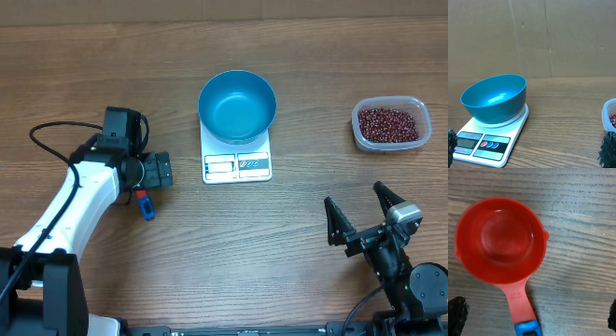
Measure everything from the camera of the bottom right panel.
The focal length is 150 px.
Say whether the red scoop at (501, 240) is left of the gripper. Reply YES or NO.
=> YES
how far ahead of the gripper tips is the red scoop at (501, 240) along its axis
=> 2.2 inches
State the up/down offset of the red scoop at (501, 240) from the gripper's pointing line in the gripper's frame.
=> 0.9 inches up
